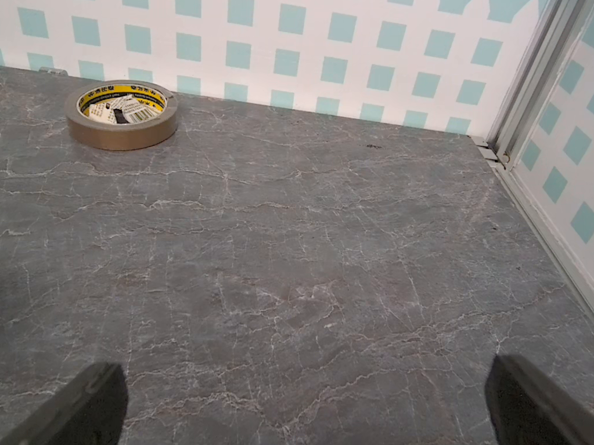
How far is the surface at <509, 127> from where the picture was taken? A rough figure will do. ~20 inches
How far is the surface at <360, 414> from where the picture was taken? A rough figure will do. ~9 inches
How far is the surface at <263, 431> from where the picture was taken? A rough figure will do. ~8 inches
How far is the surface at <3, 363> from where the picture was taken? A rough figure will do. ~8 inches
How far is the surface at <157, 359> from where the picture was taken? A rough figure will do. ~9 inches
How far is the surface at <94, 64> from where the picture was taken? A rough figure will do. ~19 inches
